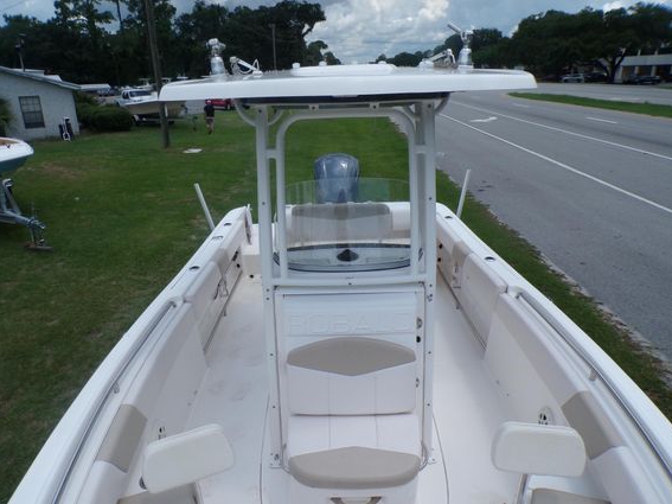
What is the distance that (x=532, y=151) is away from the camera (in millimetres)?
13634

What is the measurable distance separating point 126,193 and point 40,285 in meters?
4.83

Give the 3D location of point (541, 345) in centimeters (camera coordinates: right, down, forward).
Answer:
(101, 46, 246)

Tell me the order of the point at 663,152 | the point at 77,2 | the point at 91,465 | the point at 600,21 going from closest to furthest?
the point at 91,465 < the point at 663,152 < the point at 77,2 < the point at 600,21

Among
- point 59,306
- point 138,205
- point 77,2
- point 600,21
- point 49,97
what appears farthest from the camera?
point 600,21

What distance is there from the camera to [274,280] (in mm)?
2030

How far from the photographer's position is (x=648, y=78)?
51508mm

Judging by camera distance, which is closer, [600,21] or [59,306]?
[59,306]

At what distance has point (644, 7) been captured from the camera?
197ft

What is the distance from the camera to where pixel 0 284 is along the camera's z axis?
5874 millimetres

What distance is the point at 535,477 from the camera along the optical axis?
7.22 ft

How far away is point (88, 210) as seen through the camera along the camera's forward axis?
9.00 meters

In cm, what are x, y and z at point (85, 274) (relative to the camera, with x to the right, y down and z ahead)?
(-310, 28, 613)

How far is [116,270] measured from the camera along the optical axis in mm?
6210

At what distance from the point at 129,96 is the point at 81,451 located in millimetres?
31646

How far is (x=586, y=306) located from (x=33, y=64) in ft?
212

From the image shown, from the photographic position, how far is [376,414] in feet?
7.10

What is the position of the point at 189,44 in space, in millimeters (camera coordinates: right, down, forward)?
(-18846, -26595, 63480)

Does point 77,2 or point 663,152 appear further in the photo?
point 77,2

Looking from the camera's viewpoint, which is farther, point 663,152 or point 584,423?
point 663,152

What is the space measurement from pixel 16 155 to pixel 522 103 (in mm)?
26453

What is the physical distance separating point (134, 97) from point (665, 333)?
97.8ft

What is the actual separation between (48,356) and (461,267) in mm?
3608
